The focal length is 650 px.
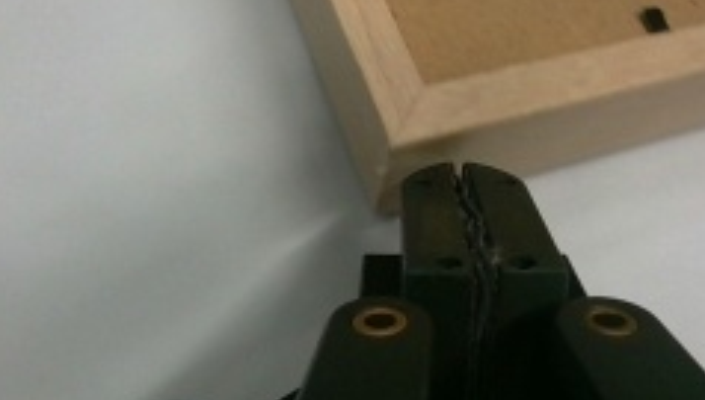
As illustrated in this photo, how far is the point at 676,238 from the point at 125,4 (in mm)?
126

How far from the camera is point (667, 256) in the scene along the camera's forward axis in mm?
124

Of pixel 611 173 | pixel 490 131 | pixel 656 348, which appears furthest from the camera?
pixel 611 173

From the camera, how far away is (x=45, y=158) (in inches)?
4.89

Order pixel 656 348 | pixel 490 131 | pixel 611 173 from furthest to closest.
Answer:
1. pixel 611 173
2. pixel 490 131
3. pixel 656 348

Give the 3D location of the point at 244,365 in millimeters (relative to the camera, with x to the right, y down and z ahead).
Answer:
(-18, 28, 110)

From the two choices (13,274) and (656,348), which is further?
(13,274)

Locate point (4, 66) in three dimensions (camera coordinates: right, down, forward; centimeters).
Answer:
(-6.9, -2.7, 13.3)

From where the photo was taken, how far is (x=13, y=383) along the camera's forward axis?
0.106m

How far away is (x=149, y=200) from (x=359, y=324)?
6.9 cm

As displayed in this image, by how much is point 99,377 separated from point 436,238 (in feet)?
0.211

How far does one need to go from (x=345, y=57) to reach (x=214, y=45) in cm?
3.7

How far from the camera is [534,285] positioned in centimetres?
6.9

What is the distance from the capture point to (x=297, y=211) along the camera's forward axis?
0.123 metres

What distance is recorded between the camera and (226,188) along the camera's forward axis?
0.407ft

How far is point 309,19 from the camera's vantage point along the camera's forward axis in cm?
13.3

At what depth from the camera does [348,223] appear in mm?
122

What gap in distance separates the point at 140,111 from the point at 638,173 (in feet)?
0.337

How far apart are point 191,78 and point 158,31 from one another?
0.56 inches

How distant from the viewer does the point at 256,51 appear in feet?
0.455

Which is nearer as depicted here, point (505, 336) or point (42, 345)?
point (505, 336)

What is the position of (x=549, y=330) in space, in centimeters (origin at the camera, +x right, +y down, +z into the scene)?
(2.1, 1.4, 6.8)

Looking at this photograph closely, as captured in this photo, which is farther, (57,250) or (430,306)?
(57,250)
